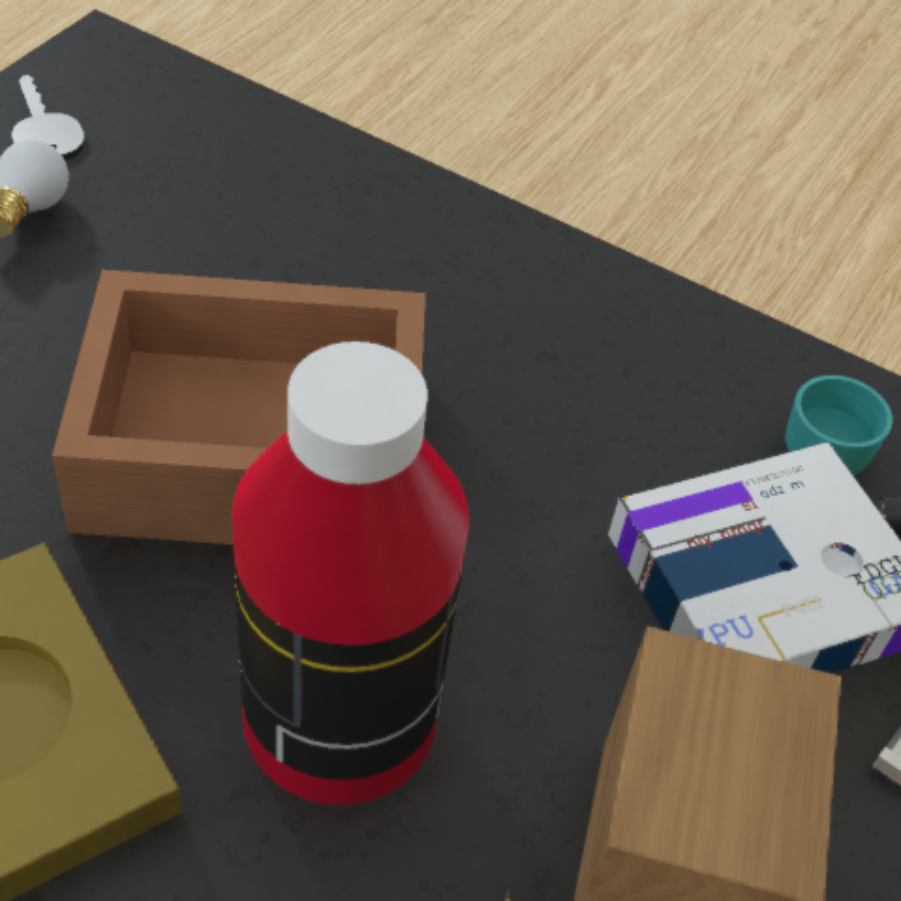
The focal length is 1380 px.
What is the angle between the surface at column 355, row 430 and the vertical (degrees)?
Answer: 90 deg
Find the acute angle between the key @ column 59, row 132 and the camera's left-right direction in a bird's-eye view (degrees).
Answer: 67 deg
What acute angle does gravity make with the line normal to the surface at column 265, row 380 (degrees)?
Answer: 0 deg
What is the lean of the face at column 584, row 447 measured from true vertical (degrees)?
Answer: 90 deg
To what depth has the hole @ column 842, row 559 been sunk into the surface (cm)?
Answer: 0.4 centimeters
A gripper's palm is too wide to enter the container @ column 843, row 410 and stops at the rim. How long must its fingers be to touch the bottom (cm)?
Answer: 1.4 centimeters
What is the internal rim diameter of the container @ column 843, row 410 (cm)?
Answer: 2.9 centimeters
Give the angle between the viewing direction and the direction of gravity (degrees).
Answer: 40 deg
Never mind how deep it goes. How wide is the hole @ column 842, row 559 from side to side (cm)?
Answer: 1.3 centimeters
